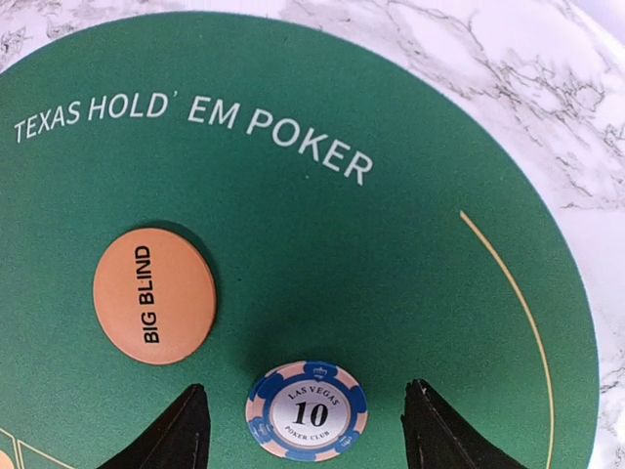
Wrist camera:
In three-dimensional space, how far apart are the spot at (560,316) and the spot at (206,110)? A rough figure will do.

Around 17 cm.

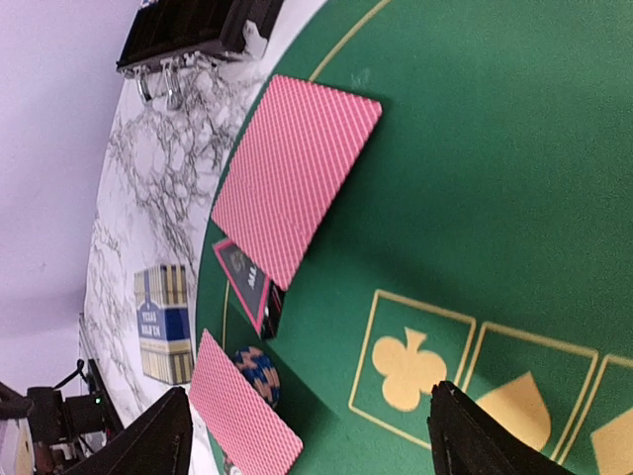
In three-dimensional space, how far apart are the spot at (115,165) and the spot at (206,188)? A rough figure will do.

Around 27 cm.

